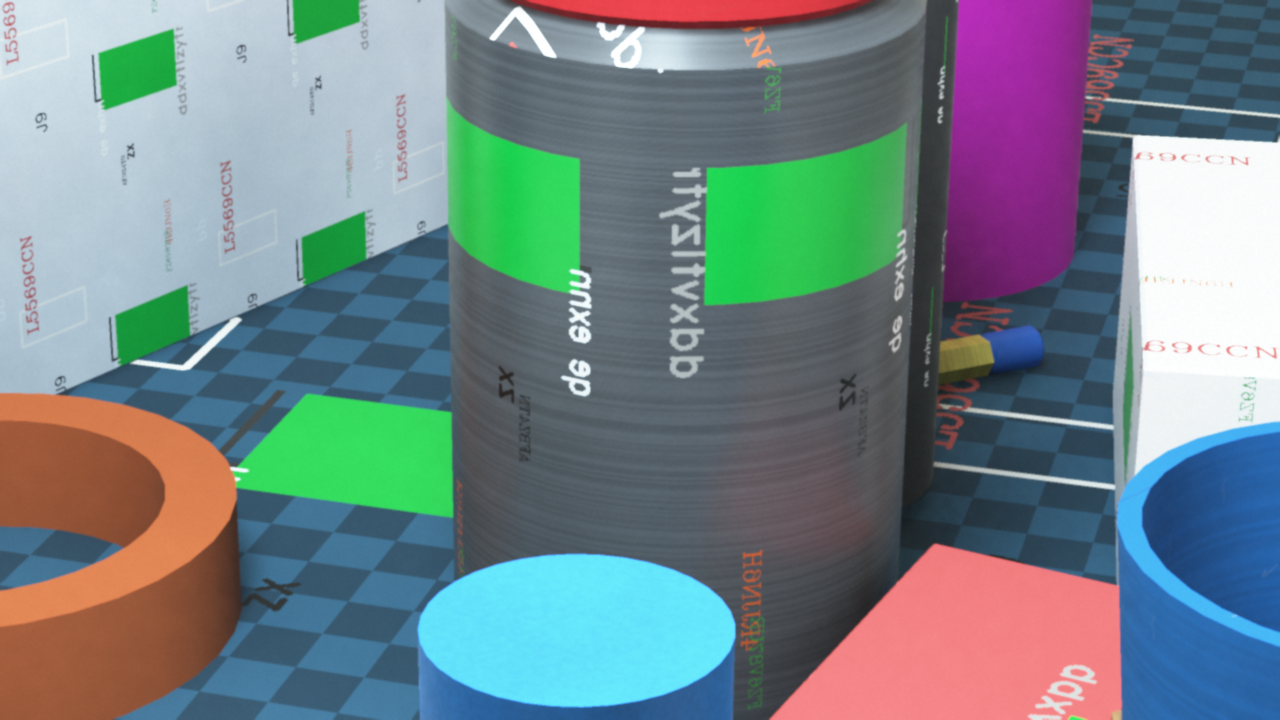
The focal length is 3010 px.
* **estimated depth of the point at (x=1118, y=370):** 25.9 inches.
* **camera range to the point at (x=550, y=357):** 19.8 inches.
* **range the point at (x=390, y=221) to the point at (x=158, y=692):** 9.0 inches.
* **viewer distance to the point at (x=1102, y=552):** 24.1 inches.
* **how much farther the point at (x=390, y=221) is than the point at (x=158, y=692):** 8.1 inches.
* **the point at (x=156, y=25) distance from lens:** 26.5 inches.
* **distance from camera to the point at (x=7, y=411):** 24.1 inches.
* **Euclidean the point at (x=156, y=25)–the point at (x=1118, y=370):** 8.9 inches.
